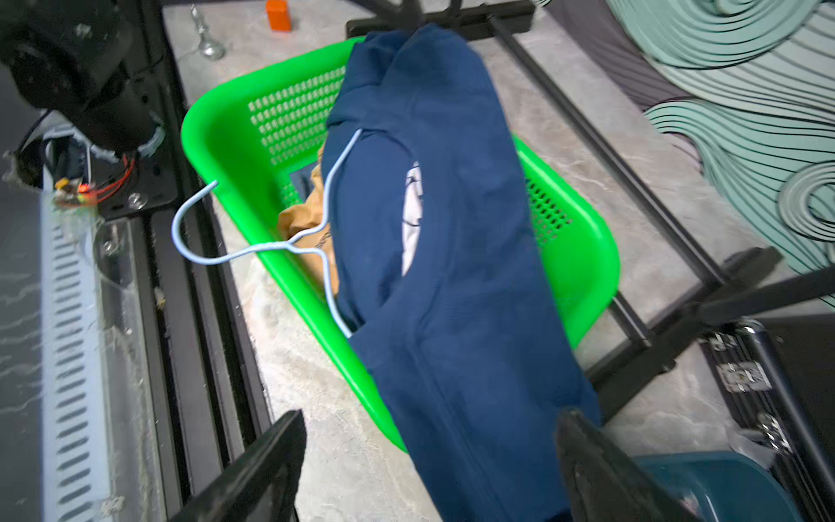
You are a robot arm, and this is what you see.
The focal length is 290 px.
(1) How much should the end effector move right or left, up or down, and forward or back to get to the green basket at pixel x=226, y=122? Roughly is fine. Spell it out.
Solution: Nineteen centimetres to the left, seven centimetres up, twenty-four centimetres forward
